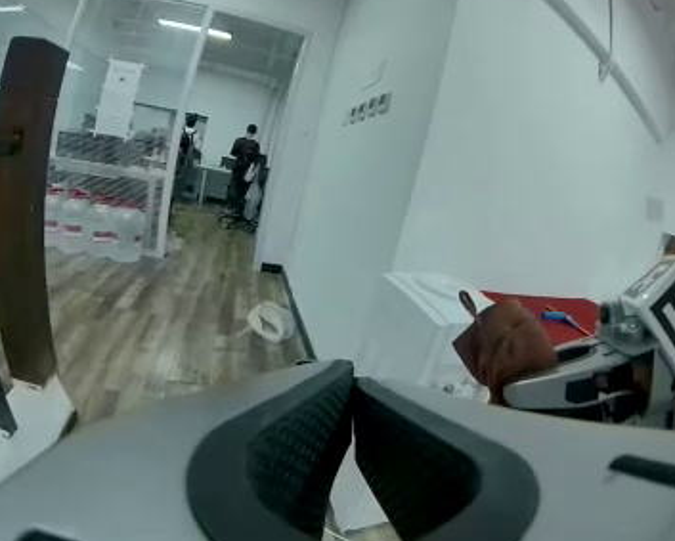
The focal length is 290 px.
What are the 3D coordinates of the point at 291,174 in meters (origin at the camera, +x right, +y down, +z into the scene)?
(-0.420, -0.860, 2.504)

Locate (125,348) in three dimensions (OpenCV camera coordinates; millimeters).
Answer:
(-1088, 424, 1306)

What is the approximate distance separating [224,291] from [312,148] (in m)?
1.394

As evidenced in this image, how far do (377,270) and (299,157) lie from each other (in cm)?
180.9

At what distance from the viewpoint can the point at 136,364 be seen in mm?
1244

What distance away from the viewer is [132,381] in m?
1.143

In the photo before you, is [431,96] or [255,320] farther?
[255,320]

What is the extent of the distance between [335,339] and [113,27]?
3019 mm

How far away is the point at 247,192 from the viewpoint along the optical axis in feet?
12.763

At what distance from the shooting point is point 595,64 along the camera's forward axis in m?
0.955

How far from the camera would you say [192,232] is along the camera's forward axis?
3421 mm

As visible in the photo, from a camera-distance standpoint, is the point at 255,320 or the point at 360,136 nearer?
the point at 360,136

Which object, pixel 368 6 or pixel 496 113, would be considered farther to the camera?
pixel 368 6

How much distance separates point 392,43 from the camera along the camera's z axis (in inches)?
44.23

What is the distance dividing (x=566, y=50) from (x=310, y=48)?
207.2 cm

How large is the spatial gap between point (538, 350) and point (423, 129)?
2.782 ft

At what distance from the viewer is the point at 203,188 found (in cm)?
491.1

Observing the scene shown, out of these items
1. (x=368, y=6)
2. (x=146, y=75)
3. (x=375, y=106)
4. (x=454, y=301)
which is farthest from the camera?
(x=146, y=75)

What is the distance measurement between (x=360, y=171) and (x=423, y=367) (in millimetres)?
997

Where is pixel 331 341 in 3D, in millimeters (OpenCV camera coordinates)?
(-29, 345, 1397)

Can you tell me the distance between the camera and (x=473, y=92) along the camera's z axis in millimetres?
832

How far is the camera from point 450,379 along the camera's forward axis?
0.633 metres

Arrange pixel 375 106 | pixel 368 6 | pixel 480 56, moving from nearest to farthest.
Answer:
pixel 480 56 → pixel 375 106 → pixel 368 6
